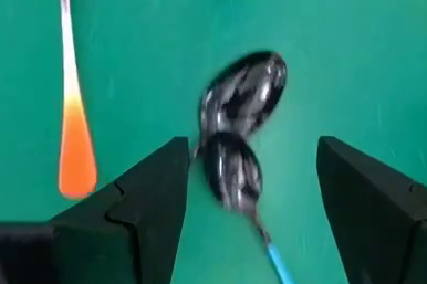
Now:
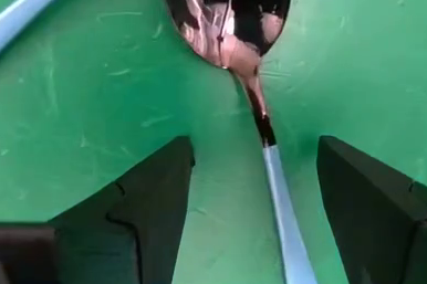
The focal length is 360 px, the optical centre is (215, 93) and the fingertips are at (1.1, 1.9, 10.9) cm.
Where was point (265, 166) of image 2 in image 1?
[269, 256]
